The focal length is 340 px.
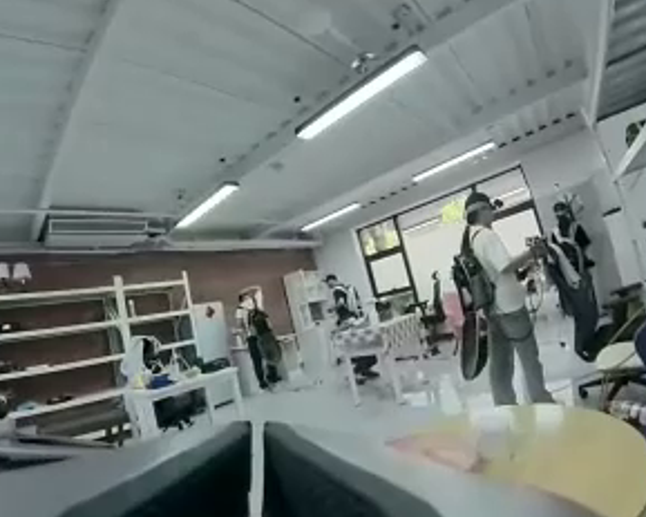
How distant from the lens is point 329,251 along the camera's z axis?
535.7 centimetres

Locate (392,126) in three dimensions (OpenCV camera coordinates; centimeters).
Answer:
(87.2, -159.2, 398.9)

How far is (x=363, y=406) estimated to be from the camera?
349.9 centimetres

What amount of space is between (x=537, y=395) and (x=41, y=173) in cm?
470.9

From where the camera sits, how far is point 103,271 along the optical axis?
419.8 cm

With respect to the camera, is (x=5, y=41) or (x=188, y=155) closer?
(x=5, y=41)

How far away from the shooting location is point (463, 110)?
4.017 meters

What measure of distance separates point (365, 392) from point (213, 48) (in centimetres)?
387.3

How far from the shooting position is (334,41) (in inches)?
91.65

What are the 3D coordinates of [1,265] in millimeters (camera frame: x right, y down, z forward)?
(-3610, 76, 2754)

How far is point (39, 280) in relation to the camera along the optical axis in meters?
3.499

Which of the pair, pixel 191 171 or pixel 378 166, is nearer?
pixel 191 171

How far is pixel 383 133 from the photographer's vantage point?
161.41 inches

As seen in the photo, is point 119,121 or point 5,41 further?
point 119,121

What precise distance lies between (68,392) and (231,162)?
11.609ft

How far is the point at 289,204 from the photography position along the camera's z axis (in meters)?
5.099

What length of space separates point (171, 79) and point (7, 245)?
11.108 feet

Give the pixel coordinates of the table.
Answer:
(589, 459)
